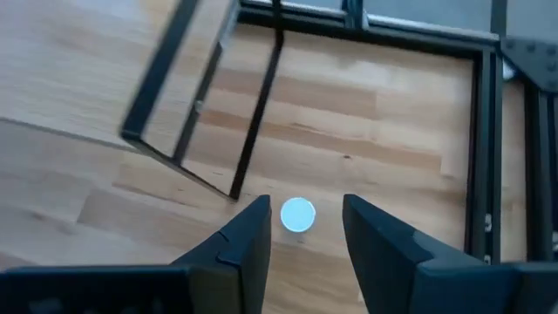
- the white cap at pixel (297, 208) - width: 2.6 cm
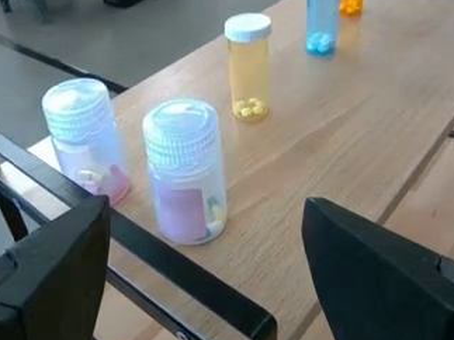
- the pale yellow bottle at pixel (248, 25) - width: 2.4 cm
